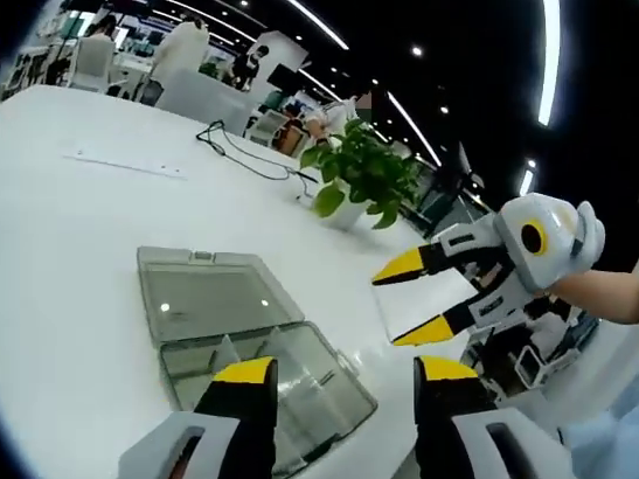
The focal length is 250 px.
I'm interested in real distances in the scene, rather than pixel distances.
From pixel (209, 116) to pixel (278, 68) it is 111.2 inches.
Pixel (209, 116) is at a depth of 36.6 inches.
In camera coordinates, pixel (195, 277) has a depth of 9.0 inches.
